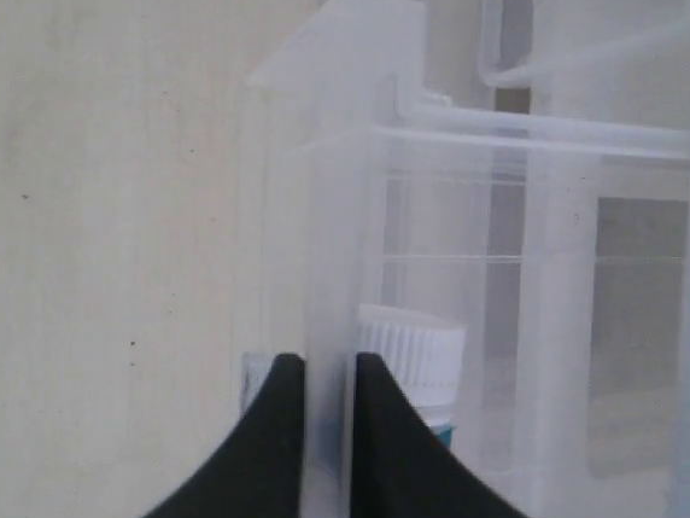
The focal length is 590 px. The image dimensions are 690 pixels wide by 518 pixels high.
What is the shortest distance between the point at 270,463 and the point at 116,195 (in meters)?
0.244

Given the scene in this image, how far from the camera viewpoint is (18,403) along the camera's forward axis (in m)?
0.279

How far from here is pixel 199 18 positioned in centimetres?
30.5

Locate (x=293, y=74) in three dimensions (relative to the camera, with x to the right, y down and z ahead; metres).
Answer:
(-0.028, -0.101, 0.322)

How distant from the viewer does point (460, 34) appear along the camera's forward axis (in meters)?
0.358

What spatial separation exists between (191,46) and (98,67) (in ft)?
0.155

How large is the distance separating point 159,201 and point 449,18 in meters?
0.201

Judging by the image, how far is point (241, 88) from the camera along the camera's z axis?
316 mm

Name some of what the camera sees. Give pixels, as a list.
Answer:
- bottle (413,359)

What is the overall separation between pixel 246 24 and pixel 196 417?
0.210 meters

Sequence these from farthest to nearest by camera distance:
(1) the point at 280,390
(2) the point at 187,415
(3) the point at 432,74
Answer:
(3) the point at 432,74 > (2) the point at 187,415 > (1) the point at 280,390

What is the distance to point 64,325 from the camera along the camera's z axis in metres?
0.286

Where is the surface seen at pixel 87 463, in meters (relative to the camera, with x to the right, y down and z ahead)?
(-0.126, 0.099, 0.294)

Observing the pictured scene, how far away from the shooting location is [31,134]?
276 millimetres

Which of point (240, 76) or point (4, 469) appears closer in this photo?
point (4, 469)

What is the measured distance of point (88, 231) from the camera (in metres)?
0.288

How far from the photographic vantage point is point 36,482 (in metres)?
0.285

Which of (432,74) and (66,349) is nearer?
(66,349)
